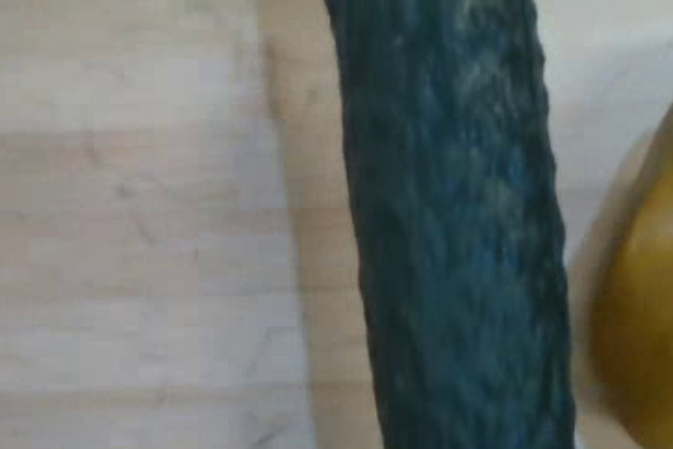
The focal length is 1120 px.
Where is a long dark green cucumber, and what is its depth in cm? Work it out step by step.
Location: (449, 164)
Edge pixels: (371, 356), (568, 332)
Apparent span = √((568 − 371)² + (356 − 332)²) = 198 px
True span ≈ 2.9 cm
Depth = focal length × true span ÷ apparent span = 1120 × 2.9 ÷ 198 = 16.4 cm
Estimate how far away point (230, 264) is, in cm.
30.1
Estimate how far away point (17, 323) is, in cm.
30.3
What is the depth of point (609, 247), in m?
0.292
